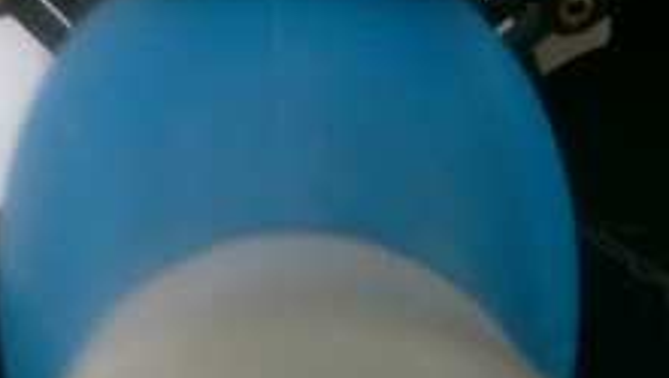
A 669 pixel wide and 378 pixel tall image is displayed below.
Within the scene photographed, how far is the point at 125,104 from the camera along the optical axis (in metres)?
0.070

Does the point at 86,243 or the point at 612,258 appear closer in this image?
the point at 86,243

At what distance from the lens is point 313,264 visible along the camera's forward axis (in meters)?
0.063

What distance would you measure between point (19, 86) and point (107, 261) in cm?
21.4

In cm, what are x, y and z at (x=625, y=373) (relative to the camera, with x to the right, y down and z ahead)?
(3.6, 2.3, 8.8)

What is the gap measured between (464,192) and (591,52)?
0.418 meters

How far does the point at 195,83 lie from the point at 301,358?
0.108ft

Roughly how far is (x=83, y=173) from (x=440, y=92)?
0.040 m

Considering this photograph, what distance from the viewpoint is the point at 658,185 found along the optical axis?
16.26 inches

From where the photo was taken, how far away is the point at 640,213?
41.4 centimetres

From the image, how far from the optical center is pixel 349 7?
0.250 ft

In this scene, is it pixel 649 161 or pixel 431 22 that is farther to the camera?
pixel 649 161

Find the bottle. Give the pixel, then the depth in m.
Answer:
(280,161), 0.068 m

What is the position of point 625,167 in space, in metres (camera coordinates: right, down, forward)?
(0.167, -0.012, 0.418)

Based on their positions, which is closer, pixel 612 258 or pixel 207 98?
pixel 207 98

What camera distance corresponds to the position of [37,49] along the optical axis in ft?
0.803

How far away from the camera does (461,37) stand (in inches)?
3.17

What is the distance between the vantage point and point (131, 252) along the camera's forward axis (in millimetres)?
66
